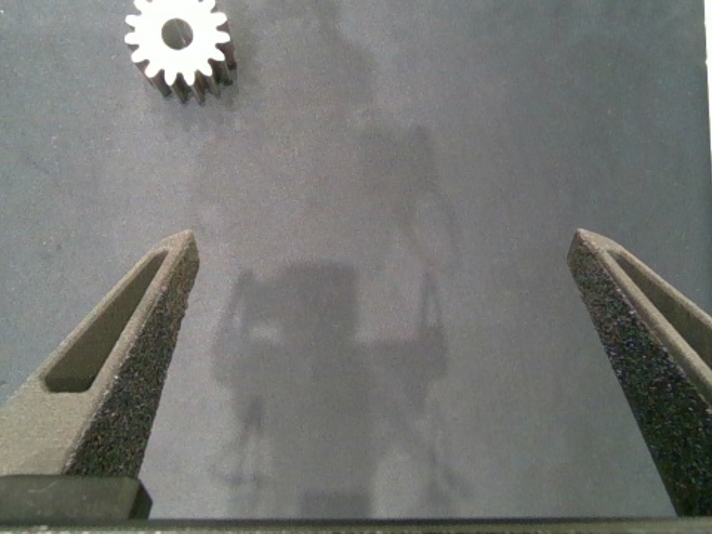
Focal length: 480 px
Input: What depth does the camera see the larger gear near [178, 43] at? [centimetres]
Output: 24.6 cm
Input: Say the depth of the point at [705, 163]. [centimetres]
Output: 30.4 cm
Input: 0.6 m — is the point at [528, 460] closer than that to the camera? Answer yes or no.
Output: Yes
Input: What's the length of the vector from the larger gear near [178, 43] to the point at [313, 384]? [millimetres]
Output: 196 mm
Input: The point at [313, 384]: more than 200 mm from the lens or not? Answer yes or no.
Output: Yes
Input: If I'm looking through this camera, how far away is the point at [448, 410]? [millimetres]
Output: 282 mm
